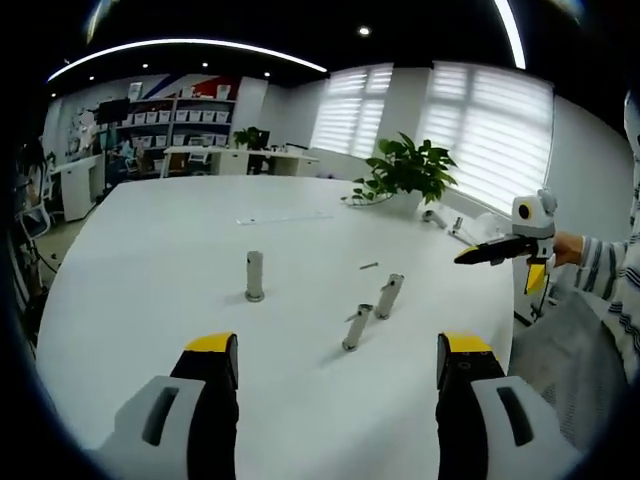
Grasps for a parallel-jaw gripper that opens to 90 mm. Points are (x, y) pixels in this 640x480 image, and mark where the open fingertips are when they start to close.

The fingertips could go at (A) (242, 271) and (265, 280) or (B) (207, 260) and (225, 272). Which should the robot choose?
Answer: A

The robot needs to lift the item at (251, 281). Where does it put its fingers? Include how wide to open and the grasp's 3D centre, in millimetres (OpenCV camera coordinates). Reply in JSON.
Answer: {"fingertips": [[244, 268], [265, 281]], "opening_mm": 38, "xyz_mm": [-99, 38, 249]}

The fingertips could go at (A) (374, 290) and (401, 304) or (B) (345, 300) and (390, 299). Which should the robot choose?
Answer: A

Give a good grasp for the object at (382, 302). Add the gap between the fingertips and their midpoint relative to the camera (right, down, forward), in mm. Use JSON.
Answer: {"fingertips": [[373, 291], [403, 300]], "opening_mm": 43, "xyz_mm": [73, 70, 274]}

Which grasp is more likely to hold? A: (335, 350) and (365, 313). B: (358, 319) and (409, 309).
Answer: A

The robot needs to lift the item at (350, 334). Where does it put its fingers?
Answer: [[346, 316], [360, 341]]

